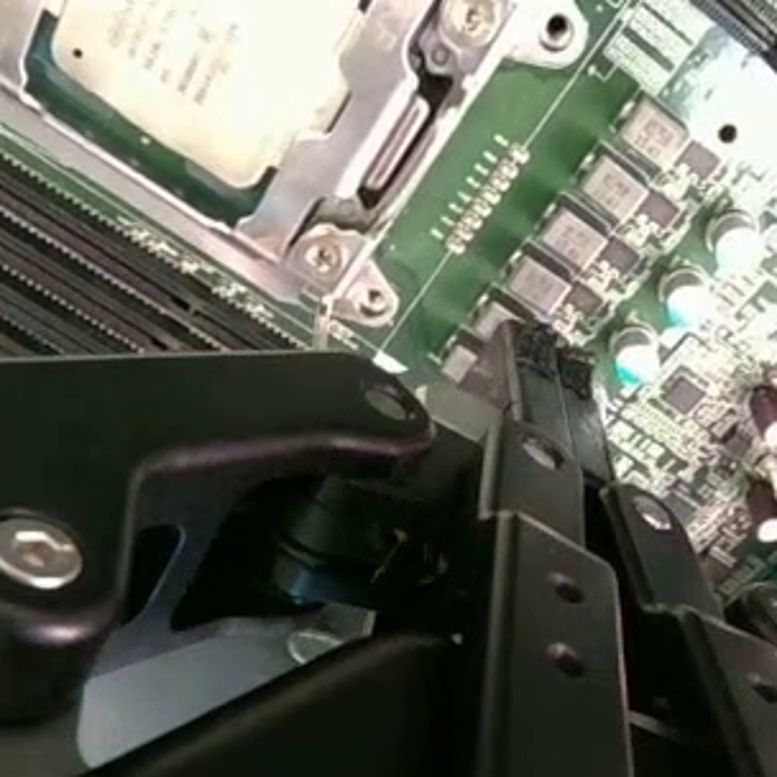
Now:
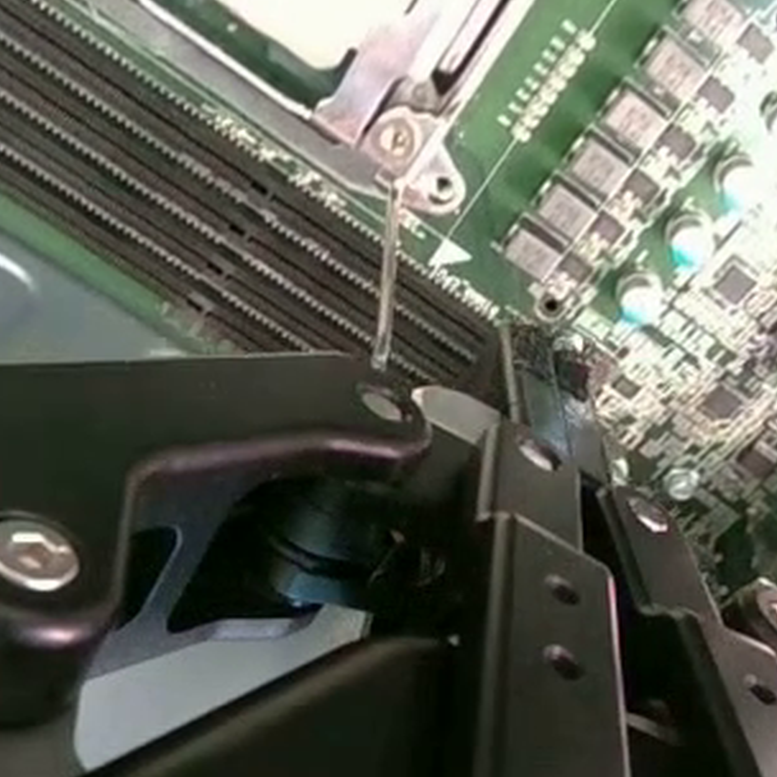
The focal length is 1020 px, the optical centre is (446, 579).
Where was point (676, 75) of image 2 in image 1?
[613, 194]
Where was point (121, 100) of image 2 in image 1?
[31, 214]
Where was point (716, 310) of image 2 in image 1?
[666, 420]
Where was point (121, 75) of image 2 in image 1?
[29, 189]
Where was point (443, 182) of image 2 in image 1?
[375, 294]
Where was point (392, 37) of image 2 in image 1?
[313, 155]
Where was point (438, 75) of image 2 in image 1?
[364, 191]
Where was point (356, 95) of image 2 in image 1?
[278, 213]
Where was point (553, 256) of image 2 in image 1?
hidden
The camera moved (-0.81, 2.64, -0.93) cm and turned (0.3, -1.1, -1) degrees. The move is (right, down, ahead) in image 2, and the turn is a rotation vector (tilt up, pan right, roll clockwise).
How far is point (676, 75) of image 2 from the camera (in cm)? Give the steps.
Same point in image 1: (613, 194)
Lens distortion: small
Corrected for the turn = (613, 194) rotated by (-0.3, 1.1, 1) degrees = (639, 202)
Shift in y = 202 - 75 = 127 px
Pixels from centre = 202 - 579 = -377 px
Depth = (focal length * move down - pixels from centre * move ahead) / shift = (1020 * 2.64 - (-377) * (-0.93)) / 127 = (2692.8 - 350.61) / 127 = 2342.19 / 127 = 18.4 cm
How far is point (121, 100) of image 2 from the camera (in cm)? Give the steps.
Same point in image 1: (31, 214)
Lens distortion: small
Corrected for the turn = (31, 214) rotated by (-0.3, 1.1, 1) degrees = (61, 216)
Shift in y = 216 - 100 = 116 px
Pixels from centre = 216 - 579 = -363 px
Depth = (focal length * move down - pixels from centre * move ahead) / shift = (1020 * 2.64 - (-363) * (-0.93)) / 116 = (2692.8 - 337.59) / 116 = 2355.21 / 116 = 20.3 cm
